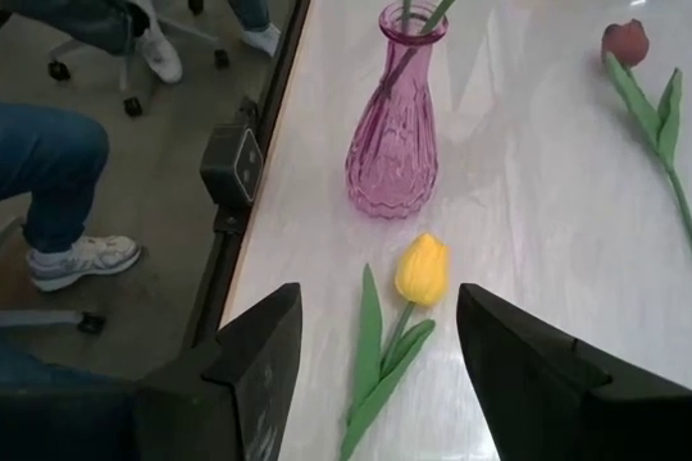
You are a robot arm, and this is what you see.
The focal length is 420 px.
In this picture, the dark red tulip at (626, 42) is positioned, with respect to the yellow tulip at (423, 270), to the right.
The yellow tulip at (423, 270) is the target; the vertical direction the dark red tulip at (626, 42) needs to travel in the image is down.
